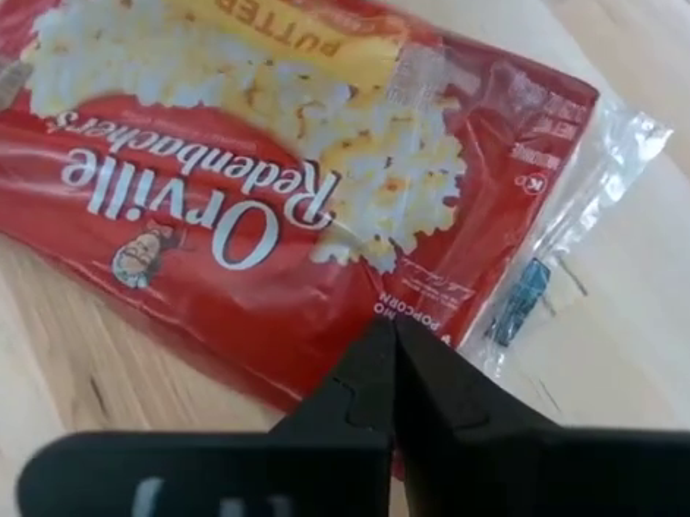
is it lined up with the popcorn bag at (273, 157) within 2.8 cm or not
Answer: nope
